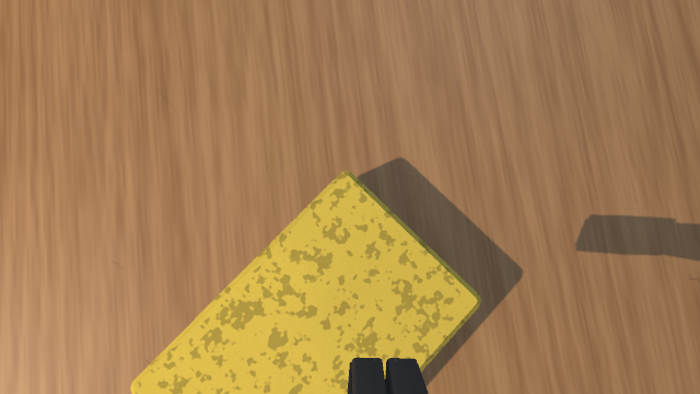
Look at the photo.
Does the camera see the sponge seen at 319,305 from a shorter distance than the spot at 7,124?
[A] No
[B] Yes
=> B
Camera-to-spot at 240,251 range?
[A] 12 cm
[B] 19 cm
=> B
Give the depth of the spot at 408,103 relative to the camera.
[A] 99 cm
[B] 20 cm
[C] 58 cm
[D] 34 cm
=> B
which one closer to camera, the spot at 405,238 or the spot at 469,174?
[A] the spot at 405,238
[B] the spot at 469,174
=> A
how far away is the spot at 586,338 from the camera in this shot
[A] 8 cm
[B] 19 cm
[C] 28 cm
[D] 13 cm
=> B
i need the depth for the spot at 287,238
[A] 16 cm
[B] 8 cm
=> A
